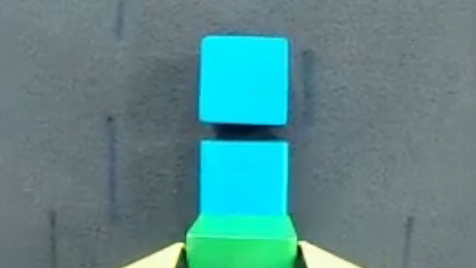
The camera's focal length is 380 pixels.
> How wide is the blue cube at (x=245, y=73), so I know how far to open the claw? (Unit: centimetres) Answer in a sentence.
Measured across, the blue cube at (x=245, y=73) comes to 3.0cm.
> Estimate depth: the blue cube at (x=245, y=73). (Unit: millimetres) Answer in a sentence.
Measured from the camera, the blue cube at (x=245, y=73) is 129mm away.
